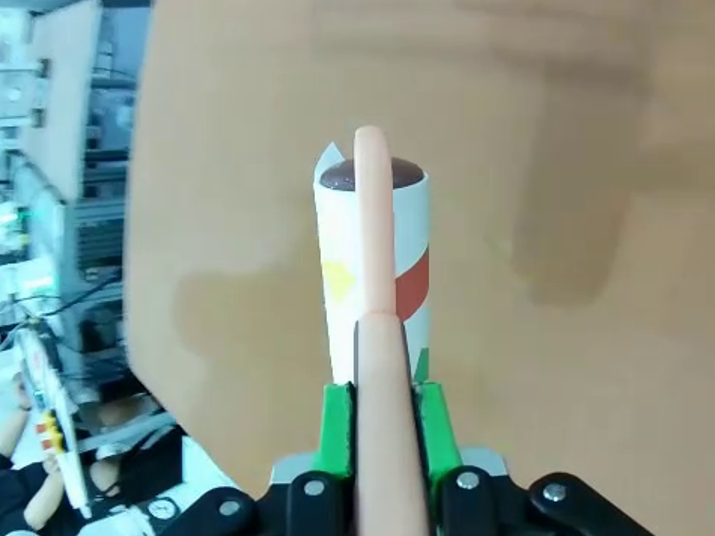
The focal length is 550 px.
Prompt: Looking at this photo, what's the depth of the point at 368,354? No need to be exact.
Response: 16 cm

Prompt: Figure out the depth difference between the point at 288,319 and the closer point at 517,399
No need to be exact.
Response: 16 cm

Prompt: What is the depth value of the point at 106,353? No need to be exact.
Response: 170 cm

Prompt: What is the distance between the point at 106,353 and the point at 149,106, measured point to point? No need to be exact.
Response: 127 cm

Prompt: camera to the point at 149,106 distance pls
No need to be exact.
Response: 68 cm

